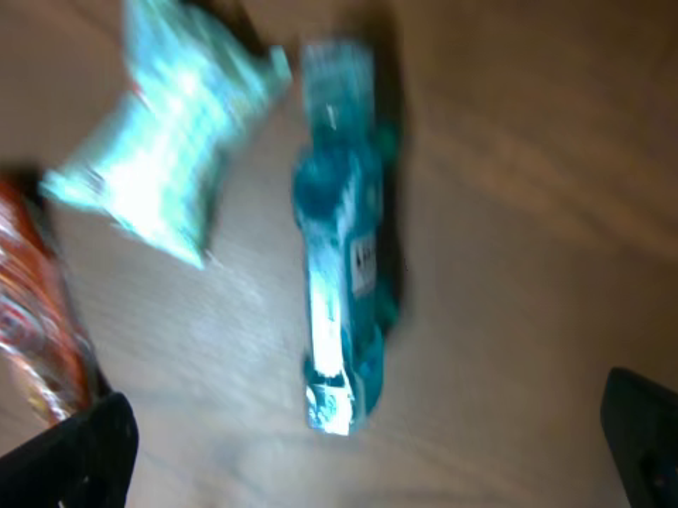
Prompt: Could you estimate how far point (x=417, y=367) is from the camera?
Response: around 28.2 centimeters

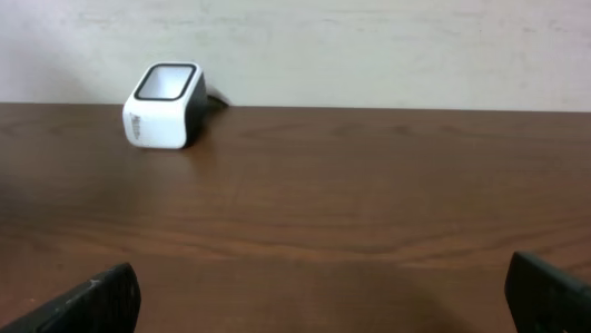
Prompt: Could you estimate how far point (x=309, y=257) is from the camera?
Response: around 32.7 centimeters

